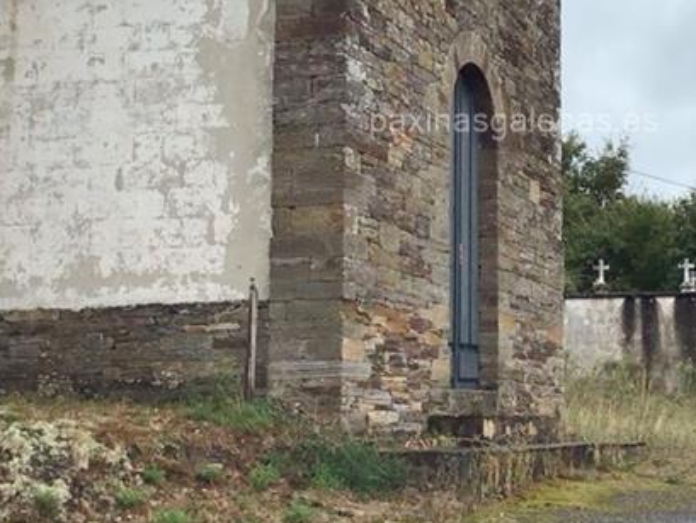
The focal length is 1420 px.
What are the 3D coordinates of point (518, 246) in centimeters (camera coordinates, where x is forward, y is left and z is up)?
(1471, -176, 15)

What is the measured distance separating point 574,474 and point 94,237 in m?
4.67

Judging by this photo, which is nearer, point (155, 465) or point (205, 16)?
point (155, 465)

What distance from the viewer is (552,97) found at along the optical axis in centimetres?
1596

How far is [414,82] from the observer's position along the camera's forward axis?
12.5 m

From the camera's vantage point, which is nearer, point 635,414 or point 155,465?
point 155,465

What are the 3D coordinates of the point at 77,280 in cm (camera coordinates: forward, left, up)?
(1199, 218, -13)

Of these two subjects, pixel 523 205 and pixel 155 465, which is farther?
pixel 523 205

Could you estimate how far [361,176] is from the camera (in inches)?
448

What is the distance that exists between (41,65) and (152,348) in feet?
8.73

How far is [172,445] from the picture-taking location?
391 inches

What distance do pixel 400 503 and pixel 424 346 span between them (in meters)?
2.10

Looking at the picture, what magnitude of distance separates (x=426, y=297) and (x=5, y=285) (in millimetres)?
3499

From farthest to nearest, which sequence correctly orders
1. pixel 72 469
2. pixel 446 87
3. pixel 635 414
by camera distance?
pixel 635 414 → pixel 446 87 → pixel 72 469

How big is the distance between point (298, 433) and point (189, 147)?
254 centimetres

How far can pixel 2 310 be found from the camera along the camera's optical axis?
12.2 metres

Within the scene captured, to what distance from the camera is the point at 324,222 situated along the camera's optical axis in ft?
36.4

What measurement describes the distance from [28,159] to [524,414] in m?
5.20

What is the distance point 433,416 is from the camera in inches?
488

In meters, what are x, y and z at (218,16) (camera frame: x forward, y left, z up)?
(11.75, 1.06, 2.01)

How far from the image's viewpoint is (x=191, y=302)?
455 inches

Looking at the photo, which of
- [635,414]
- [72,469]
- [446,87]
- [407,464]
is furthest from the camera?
[635,414]

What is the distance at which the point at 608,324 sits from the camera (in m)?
30.7
